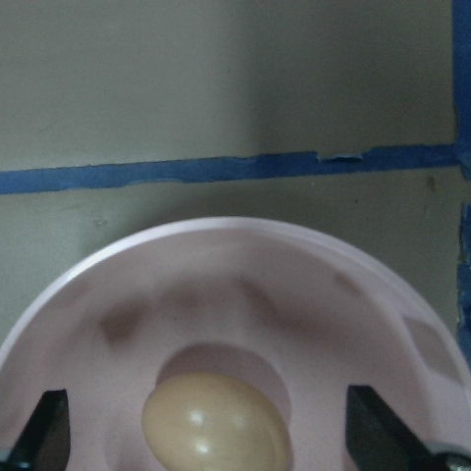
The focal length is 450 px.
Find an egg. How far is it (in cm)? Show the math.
Location: (215, 427)
Edges: (142, 421), (282, 421)
Apparent size = 282 - 142 = 140 px
Real size ≈ 5.4 cm
Depth = focal length × real size / apparent size = 450 × 5.4 / 140 = 17.4 cm
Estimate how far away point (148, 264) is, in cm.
17.7
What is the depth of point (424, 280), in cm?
19.3
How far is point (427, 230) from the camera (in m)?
0.191
